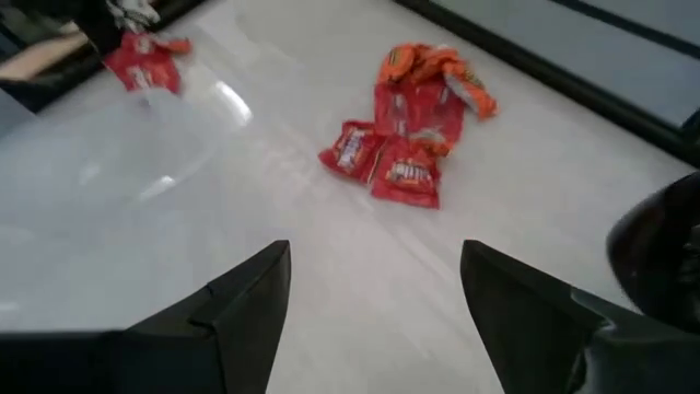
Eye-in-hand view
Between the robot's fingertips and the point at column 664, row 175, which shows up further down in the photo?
In the photo, the robot's fingertips appear further down.
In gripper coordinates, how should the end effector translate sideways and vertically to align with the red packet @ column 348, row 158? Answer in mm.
To center the red packet @ column 348, row 158 on the tool axis, the gripper moves 11 millimetres left and 46 millimetres down.
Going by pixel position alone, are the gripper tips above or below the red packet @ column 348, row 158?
The gripper tips appear below the red packet @ column 348, row 158 in the photo.
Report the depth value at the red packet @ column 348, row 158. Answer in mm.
The camera is 406 millimetres from the red packet @ column 348, row 158.
